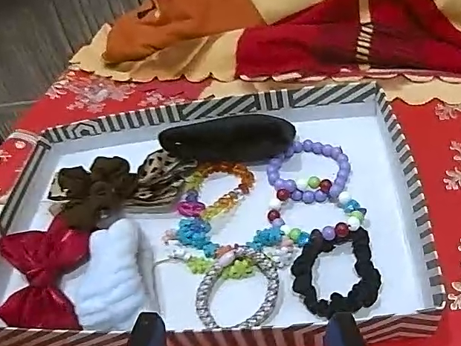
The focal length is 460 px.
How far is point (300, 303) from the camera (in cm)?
29.0
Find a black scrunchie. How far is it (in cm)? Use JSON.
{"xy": [363, 295], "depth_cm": 27.3}
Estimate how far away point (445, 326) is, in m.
0.259
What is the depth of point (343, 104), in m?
0.396
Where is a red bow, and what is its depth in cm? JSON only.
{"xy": [41, 254], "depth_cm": 32.9}
